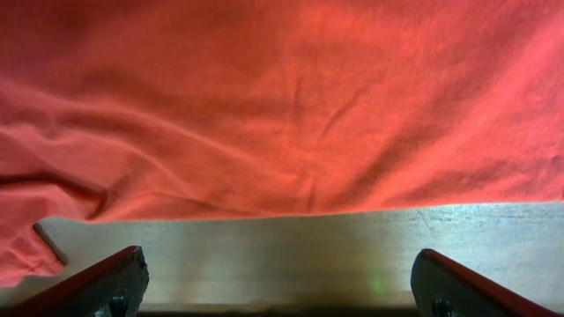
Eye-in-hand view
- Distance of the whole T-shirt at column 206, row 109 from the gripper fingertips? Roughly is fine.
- My estimate: 0.12 meters.
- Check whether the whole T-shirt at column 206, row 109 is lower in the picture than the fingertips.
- No.
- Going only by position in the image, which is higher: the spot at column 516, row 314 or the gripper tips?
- The gripper tips are higher in the image.
